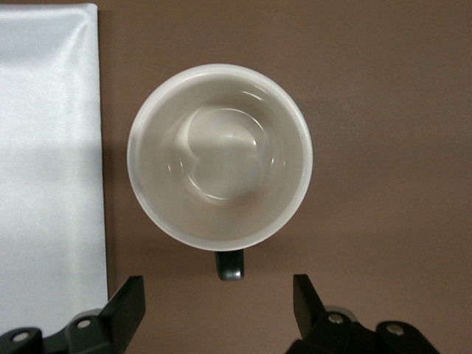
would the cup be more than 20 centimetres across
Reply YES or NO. NO
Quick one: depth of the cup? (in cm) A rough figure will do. 21
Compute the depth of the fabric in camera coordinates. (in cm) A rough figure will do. 22
